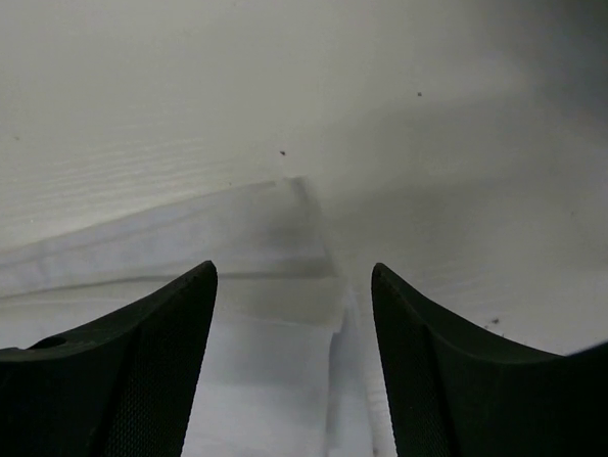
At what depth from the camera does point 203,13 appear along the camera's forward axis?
0.648ft

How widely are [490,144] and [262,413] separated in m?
0.18

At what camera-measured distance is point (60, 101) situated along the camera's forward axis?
0.20 metres

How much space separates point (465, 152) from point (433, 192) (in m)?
0.03

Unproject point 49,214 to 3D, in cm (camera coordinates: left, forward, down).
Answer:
(12.6, 19.8, -0.7)

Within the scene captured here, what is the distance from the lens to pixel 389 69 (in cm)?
20.3

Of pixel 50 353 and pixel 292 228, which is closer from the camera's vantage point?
pixel 50 353

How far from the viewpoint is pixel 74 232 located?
0.653 ft

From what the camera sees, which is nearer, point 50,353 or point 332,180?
point 50,353

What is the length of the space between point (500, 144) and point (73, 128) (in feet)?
0.72

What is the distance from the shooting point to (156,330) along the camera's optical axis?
3.62 inches

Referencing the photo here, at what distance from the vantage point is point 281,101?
0.20 metres

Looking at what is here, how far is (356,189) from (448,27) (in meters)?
0.10

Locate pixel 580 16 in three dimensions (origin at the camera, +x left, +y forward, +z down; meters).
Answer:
(-0.147, 0.207, -0.113)

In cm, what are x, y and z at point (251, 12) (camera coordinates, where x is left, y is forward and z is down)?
(2.6, 19.9, -10.9)

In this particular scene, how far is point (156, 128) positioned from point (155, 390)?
14.3 centimetres

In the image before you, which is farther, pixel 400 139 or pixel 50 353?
pixel 400 139

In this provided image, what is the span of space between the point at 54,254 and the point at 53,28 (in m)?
0.11

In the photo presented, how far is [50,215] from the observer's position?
0.650 ft

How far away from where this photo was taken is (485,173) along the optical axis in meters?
0.21

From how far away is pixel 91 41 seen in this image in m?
0.20
